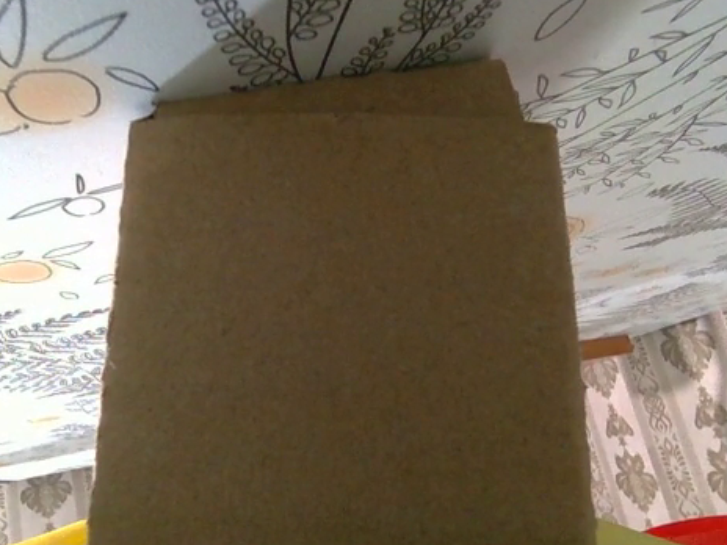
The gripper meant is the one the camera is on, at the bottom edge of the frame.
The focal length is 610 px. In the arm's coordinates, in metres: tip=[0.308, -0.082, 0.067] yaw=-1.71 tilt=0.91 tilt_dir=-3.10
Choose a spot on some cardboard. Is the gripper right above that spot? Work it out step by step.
Cardboard: pixel (342, 492)
Where the gripper would land: (245, 196)
Offset right in the image: about 0.004 m
Offset up in the image: about 0.032 m (measured parallel to the ground, though from here the point appears below the landing spot)
Image right, in the arm's axes = (cos(yaw), sin(yaw)) = (cos(-1.71), sin(-1.71)) = (-0.139, -0.990)
Image up, in the arm's axes = (-sin(yaw), cos(yaw)) = (0.990, -0.139)
Move = offset right * image right + offset up * image up = 0.004 * (-0.139, -0.990) + 0.032 * (0.990, -0.139) = (0.031, -0.008) m
Target = tip + move = (0.308, -0.082) + (0.031, -0.008) = (0.339, -0.090) m
Length of the move = sqrt(0.031^2 + (-0.008)^2) = 0.032 m
Lined up (within 0.02 m)? 0.032 >= 0.02, so no
